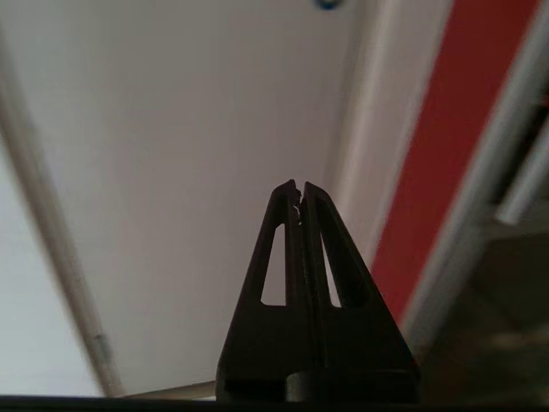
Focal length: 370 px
Prompt: From where the camera stands, is pixel (40,369) or pixel (63,60) closer? Reply in plain English.
Response: Pixel (63,60) is closer to the camera.

Prompt: Judging from the image, how far is pixel (484,225) from pixel (438,360)? Reply in plain English.
Response: Roughly 36.2 centimetres in a straight line.

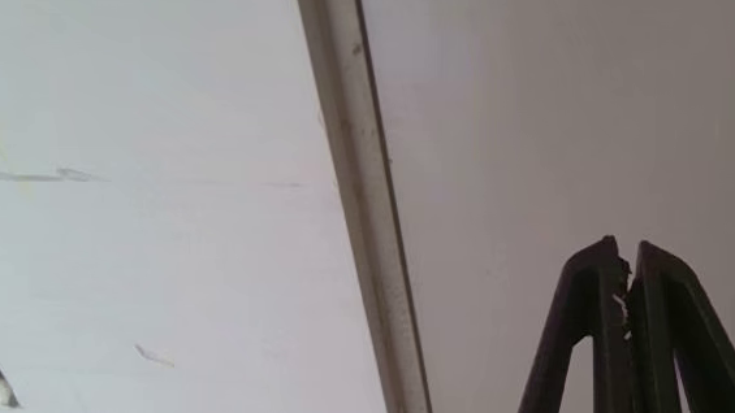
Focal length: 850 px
Prompt: From where the camera stands, is pixel (1,377) or pixel (52,18) closer? Reply in plain English.
Response: Pixel (52,18) is closer to the camera.

Prompt: Judging from the image, how far is pixel (1,377) from pixel (12,231)? Reply in plain English.
Response: Roughly 19.8 centimetres in a straight line.

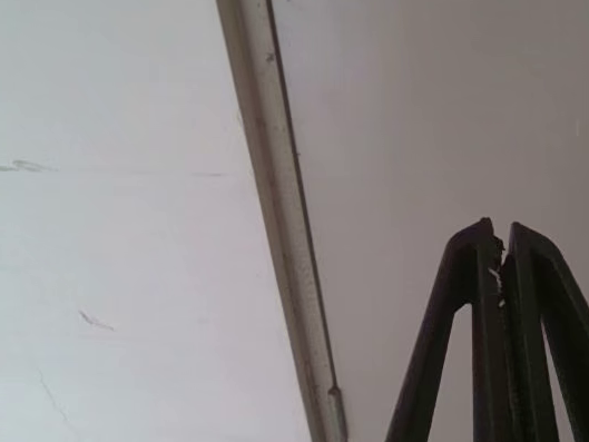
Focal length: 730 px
Prompt: From where the camera stands, is pixel (280,424) or pixel (524,68) closer? Reply in plain English.
Response: Pixel (524,68) is closer to the camera.

Prompt: Judging from the image, how far is pixel (54,157) from pixel (578,17)? Reply in plain English.
Response: Roughly 50.7 centimetres in a straight line.

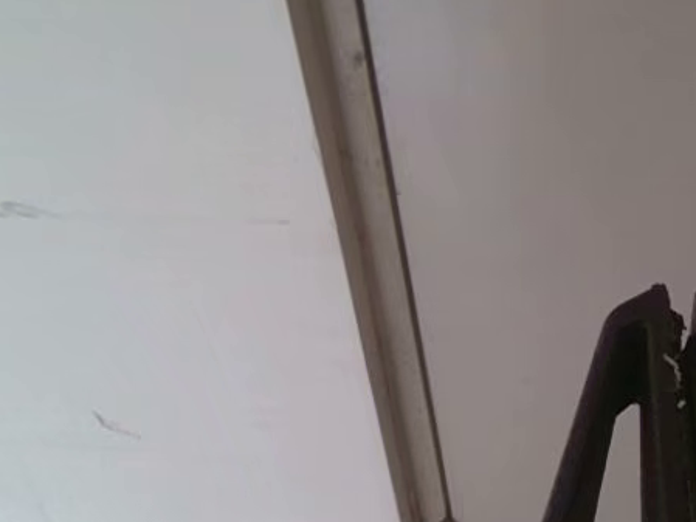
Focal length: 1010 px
Prompt: Judging from the image, how far is pixel (93,115) from pixel (182,490)? Reply in plain English.
Response: Roughly 33.3 centimetres in a straight line.

